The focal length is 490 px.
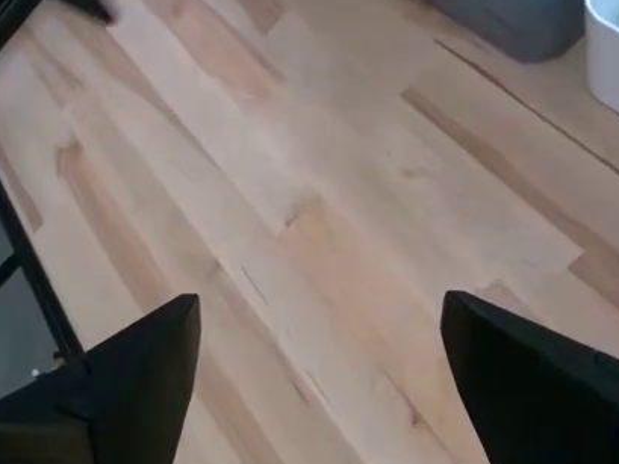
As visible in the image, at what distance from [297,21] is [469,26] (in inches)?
5.36

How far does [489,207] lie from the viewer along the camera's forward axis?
0.309m

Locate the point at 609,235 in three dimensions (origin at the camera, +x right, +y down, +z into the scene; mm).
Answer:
(166, 2, 281)

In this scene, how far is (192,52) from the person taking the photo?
0.434 meters

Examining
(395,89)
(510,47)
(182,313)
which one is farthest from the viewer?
(395,89)

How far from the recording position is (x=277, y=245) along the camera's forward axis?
0.357 meters

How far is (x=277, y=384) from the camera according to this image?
1.087 ft

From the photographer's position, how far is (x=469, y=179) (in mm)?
317

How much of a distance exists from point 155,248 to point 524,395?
0.352 m

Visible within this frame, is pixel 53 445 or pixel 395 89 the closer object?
pixel 53 445

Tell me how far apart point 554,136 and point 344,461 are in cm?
23.6

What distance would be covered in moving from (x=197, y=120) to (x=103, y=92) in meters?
0.123

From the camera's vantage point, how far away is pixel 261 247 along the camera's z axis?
36.1 centimetres

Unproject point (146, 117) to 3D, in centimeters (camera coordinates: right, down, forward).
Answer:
(-14.6, -10.3, 43.6)

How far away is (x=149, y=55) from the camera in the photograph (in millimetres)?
454

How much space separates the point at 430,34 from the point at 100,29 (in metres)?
0.334

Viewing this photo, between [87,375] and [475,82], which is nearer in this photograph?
[87,375]

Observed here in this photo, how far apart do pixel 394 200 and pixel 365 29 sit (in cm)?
13.7

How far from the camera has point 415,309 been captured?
310 mm

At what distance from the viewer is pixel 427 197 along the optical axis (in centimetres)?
32.5

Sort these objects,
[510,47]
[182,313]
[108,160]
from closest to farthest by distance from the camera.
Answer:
1. [182,313]
2. [510,47]
3. [108,160]

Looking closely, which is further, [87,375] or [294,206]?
[294,206]

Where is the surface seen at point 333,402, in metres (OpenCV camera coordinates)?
(0.015, 0.109, 0.315)
